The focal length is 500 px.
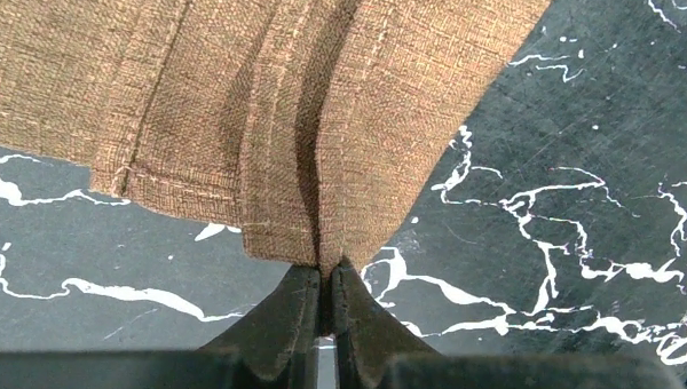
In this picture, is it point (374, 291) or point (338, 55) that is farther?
point (374, 291)

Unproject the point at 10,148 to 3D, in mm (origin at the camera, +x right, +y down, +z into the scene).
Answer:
(-92, -13, 134)

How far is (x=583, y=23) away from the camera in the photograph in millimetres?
151

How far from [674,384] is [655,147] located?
0.181 metres

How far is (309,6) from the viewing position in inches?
4.94

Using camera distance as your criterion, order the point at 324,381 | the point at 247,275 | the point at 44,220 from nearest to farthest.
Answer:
the point at 44,220 < the point at 247,275 < the point at 324,381

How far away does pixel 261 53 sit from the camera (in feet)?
0.421

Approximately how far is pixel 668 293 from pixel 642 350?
0.042m

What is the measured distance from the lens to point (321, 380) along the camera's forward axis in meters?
0.216

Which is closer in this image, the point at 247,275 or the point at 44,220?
the point at 44,220

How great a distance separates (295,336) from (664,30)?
15.4 centimetres

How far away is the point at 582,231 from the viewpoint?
0.658 feet

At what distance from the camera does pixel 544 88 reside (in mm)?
160

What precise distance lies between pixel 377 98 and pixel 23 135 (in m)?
0.094

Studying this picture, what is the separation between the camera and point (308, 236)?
0.137m

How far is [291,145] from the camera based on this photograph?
136 millimetres

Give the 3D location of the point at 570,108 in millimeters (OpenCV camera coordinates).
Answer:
(76, -29, 167)

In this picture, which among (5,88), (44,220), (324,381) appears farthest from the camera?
(324,381)

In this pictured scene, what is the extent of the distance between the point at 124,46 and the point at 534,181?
140 mm

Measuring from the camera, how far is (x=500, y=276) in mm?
204

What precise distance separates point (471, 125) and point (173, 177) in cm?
9.4

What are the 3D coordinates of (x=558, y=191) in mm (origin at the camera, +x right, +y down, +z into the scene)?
(80, -1, 186)

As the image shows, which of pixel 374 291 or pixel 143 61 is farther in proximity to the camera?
pixel 374 291
